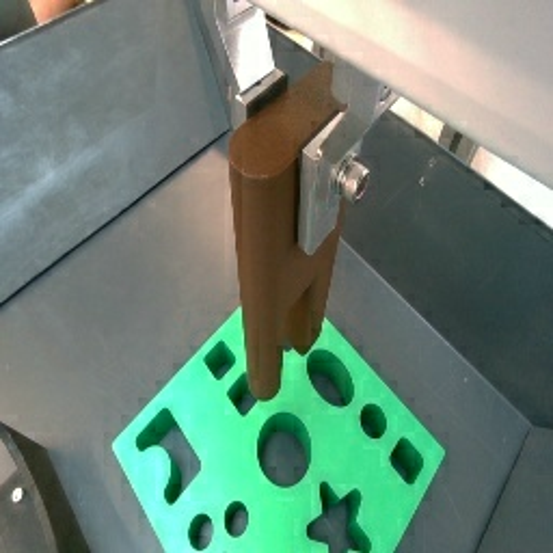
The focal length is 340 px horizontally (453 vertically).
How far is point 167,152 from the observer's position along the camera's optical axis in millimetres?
548

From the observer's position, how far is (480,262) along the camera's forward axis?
36.8 centimetres

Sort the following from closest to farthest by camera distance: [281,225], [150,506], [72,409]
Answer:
[281,225] < [150,506] < [72,409]

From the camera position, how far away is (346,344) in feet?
1.219

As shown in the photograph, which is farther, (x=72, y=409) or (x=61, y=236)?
(x=61, y=236)

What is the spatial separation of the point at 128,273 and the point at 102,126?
17.7 cm

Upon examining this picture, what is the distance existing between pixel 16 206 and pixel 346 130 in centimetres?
50.3

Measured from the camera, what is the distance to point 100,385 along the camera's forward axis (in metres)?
0.400

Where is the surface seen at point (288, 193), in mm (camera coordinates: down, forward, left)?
(-22, 118, -6)

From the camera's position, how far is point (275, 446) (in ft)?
1.211

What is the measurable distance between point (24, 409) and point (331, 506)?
13.99 inches

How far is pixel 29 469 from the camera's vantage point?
0.308 metres

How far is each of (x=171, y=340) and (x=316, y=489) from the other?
8.70 inches

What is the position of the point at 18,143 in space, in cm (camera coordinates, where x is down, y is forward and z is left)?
(-13.4, 45.1, 34.0)

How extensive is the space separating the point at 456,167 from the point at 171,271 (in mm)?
364

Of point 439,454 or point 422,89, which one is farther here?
point 439,454

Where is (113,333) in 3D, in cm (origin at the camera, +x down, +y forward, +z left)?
(5.5, 42.8, 20.0)

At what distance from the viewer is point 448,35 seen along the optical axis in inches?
2.48

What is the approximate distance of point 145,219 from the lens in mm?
509

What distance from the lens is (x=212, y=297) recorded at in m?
0.452

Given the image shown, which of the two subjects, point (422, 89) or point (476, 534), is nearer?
point (422, 89)

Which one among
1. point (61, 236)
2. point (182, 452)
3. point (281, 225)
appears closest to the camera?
point (281, 225)

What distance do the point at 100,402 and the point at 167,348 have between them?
87 mm
